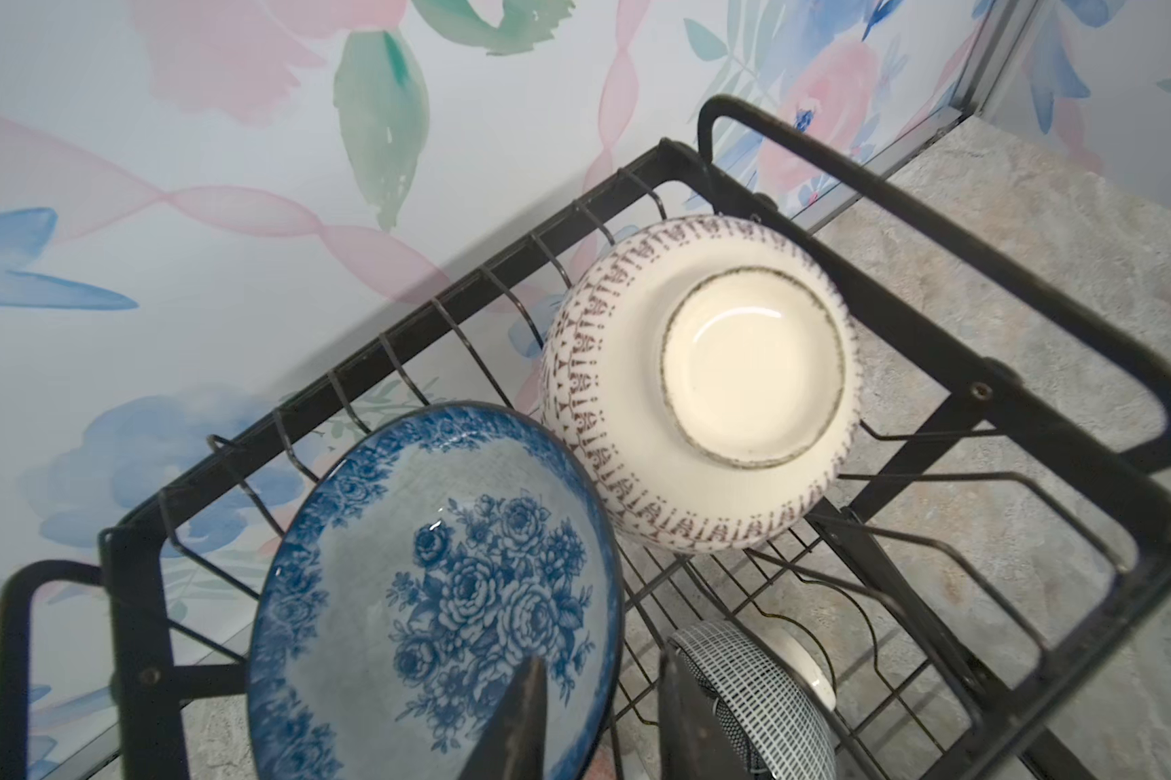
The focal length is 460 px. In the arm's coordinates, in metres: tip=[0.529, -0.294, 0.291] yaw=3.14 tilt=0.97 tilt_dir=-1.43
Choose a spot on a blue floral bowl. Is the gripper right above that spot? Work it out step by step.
Blue floral bowl: pixel (443, 569)
Where the gripper would land: (617, 672)
Gap right in the picture: about -0.061 m
Gap up in the picture: about 0.028 m
Picture right, in the arm's axes = (cos(yaw), sin(yaw)) = (cos(3.14), sin(3.14)) = (-1.000, 0.002)
Picture up, in the arm's axes = (-sin(yaw), cos(yaw)) = (-0.002, -1.000)
Move = gap right * picture right + gap up * picture up = -0.061 * (-1.000, 0.002) + 0.028 * (-0.002, -1.000) = (0.061, -0.028) m
Goal = tip + move = (0.529, -0.294) + (0.061, -0.028) = (0.590, -0.322) m
Distance to move = sqrt(0.061^2 + (-0.028)^2) = 0.067 m
Lined up (within 0.02 m)? 0.067 >= 0.02, so no
